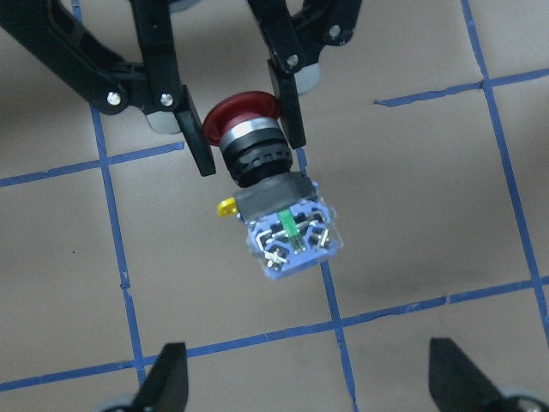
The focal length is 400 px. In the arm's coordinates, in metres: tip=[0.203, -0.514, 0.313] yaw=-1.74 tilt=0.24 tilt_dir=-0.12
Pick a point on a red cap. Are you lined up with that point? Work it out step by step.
Red cap: pixel (244, 106)
Spot straight below the gripper: (291, 288)
Gap right in the image ~ -0.025 m
Gap up in the image ~ 0.107 m
Image right, in the arm's axes = (cos(yaw), sin(yaw)) = (cos(-1.74), sin(-1.74)) = (-0.168, -0.986)
Image up, in the arm's axes = (-sin(yaw), cos(yaw)) = (0.986, -0.168)
Move = gap right * image right + gap up * image up = -0.025 * (-0.168, -0.986) + 0.107 * (0.986, -0.168) = (0.110, 0.007) m
Goal = tip + move = (0.203, -0.514) + (0.110, 0.007) = (0.313, -0.507) m
Length of the move = sqrt(0.110**2 + 0.007**2) = 0.110 m
Lined up (within 0.02 m)? 0.110 >= 0.02, so no
